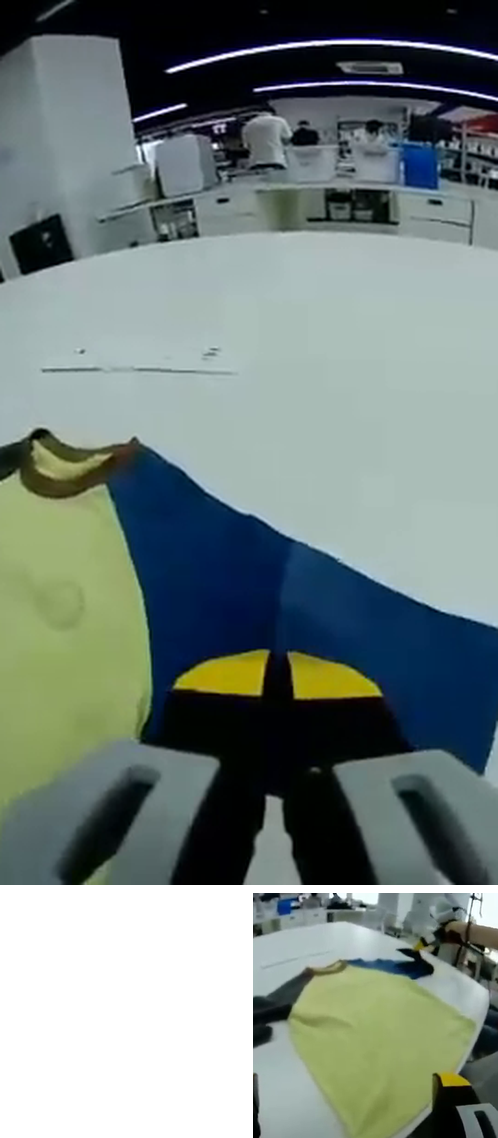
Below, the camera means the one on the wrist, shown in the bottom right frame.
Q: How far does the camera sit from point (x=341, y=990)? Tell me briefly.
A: The depth of point (x=341, y=990) is 34.1 centimeters.
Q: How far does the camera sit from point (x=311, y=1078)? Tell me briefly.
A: The depth of point (x=311, y=1078) is 18.8 centimeters.
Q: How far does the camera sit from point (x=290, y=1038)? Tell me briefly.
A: The depth of point (x=290, y=1038) is 22.7 centimeters.
